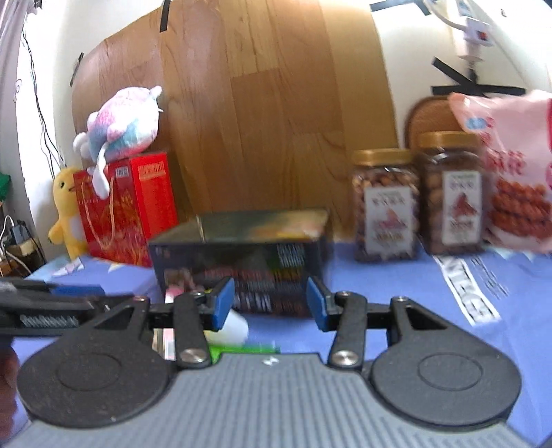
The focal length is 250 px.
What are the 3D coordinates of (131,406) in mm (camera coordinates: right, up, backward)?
(-27, -36, -35)

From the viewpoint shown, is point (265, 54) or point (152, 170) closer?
point (265, 54)

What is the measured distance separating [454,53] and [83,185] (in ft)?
2.408

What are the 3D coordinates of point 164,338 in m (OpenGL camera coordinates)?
(-0.090, -0.102, -0.193)

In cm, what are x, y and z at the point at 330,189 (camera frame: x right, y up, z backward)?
(10.4, 5.3, -42.2)

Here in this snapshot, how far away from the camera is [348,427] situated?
34 millimetres

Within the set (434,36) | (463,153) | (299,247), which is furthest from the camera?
(434,36)

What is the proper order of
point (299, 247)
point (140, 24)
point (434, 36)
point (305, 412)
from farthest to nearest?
point (140, 24) → point (434, 36) → point (299, 247) → point (305, 412)

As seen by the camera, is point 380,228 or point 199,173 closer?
point 380,228

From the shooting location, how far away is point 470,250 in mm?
267

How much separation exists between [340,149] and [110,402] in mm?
418

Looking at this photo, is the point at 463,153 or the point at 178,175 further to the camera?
the point at 178,175

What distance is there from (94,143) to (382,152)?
17.53 inches

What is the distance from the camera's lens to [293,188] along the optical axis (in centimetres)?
43.9

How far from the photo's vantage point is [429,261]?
0.284 metres

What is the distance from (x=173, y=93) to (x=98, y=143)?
0.592 ft

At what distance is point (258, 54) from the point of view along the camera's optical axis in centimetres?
36.5

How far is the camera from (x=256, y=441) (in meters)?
0.032

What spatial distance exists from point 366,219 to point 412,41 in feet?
1.041

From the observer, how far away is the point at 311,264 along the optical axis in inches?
8.67

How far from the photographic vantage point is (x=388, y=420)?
34mm

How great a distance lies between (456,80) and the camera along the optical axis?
0.291 metres

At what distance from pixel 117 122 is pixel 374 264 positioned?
0.441 m
